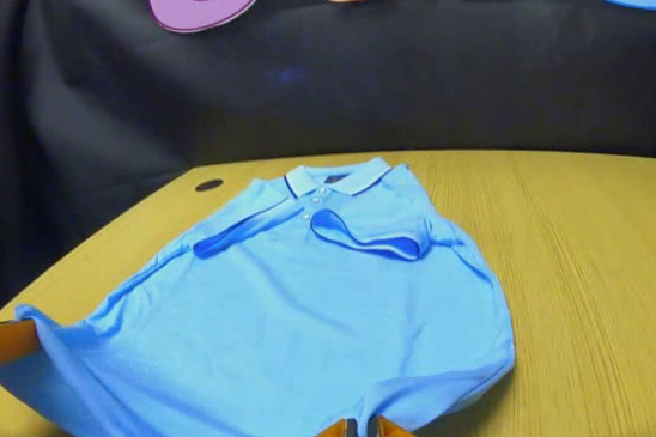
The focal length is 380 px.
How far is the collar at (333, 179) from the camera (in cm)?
56.2
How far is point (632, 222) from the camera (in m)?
0.373
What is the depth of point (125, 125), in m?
0.662
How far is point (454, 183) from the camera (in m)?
0.527
